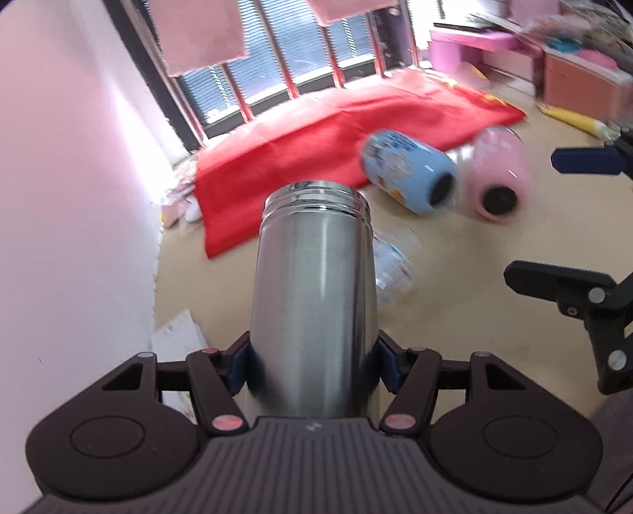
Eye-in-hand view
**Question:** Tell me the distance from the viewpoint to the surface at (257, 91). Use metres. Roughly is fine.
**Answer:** Somewhere near 0.67 metres.

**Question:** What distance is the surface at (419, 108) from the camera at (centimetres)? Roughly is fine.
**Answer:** Maybe 50 centimetres.

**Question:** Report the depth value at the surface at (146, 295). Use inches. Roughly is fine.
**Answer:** 16 inches from the camera.

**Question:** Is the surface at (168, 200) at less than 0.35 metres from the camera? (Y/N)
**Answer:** N

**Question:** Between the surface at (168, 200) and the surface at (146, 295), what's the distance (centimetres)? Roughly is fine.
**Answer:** I'd say 25 centimetres.

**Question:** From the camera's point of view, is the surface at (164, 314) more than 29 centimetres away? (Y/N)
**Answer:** Y

